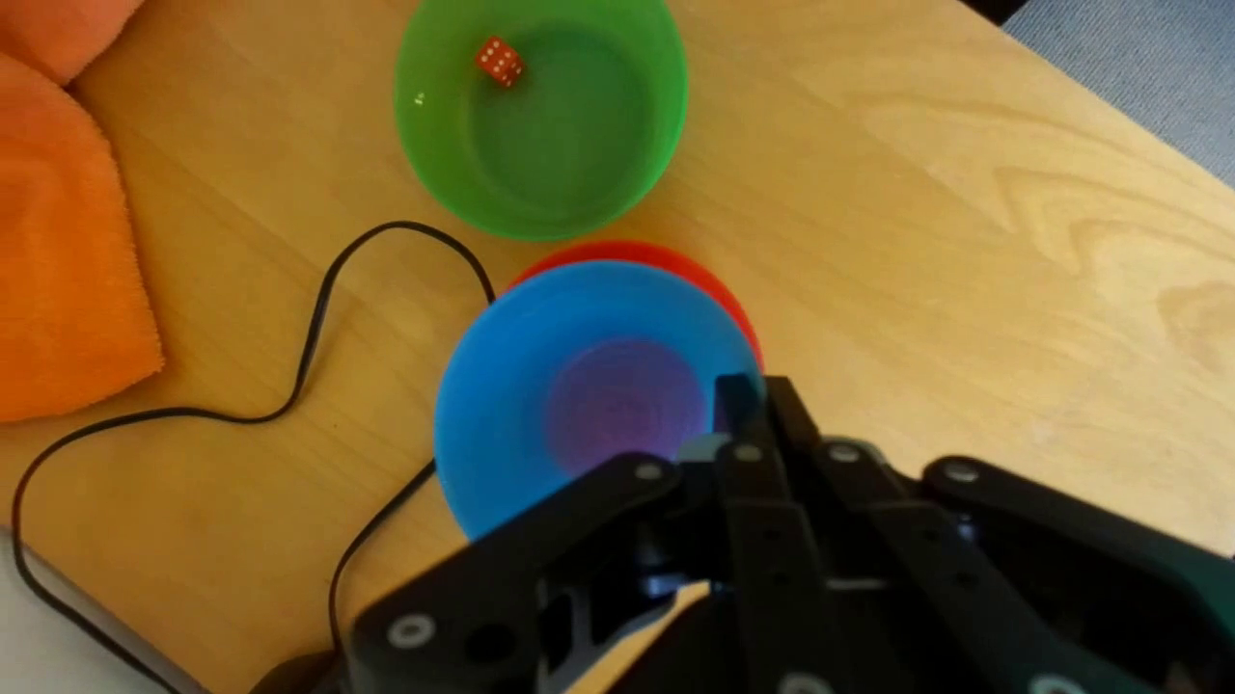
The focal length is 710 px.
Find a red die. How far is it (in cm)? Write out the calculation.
Position in the image: (500, 63)
Opposite edges: (483, 46), (518, 77)
Apparent size = √((518 − 483)² + (77 − 46)²) = 47 px
Real size ≈ 2.0 cm
Distance = focal length × real size / apparent size = 710 × 2.0 / 47 = 30.2 cm
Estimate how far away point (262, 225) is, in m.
0.35
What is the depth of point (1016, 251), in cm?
31.0
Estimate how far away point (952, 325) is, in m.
0.32
